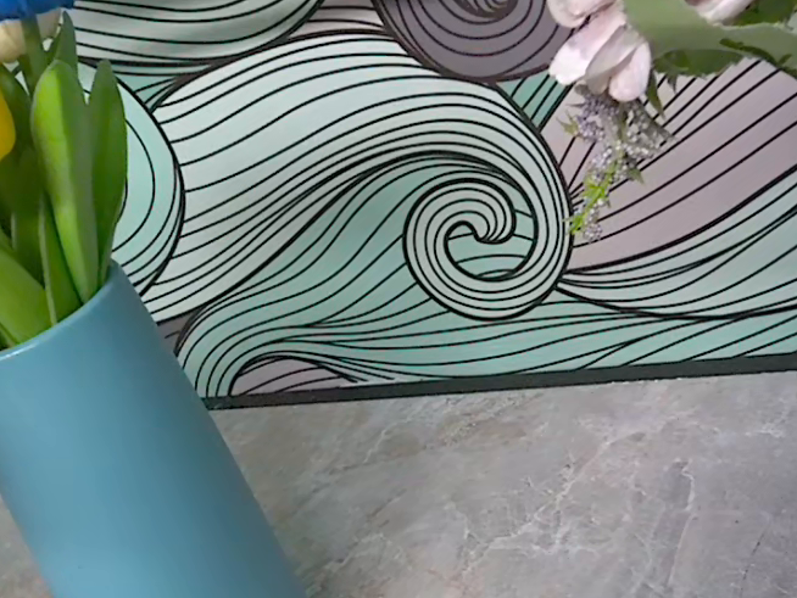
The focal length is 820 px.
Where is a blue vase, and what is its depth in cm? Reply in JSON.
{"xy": [115, 473], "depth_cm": 28.2}
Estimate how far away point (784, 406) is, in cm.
47.8
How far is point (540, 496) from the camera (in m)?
0.474
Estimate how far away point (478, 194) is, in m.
0.534
